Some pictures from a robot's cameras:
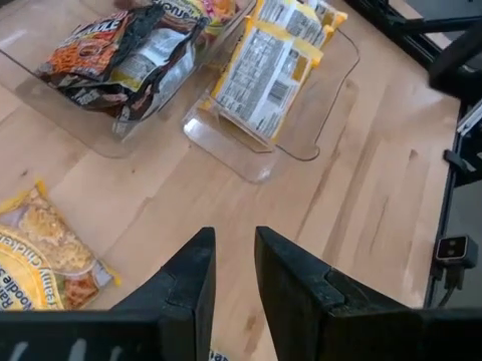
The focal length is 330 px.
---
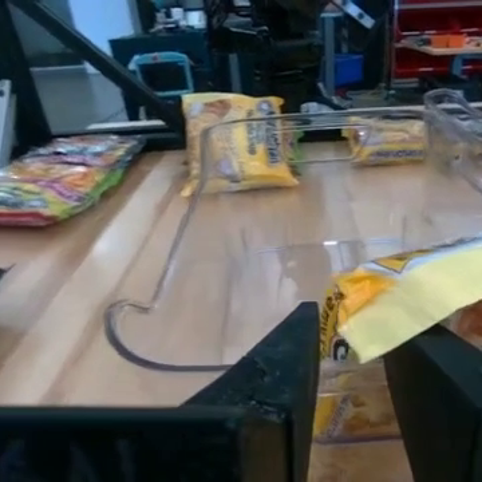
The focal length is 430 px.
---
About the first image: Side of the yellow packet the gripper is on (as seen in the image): right
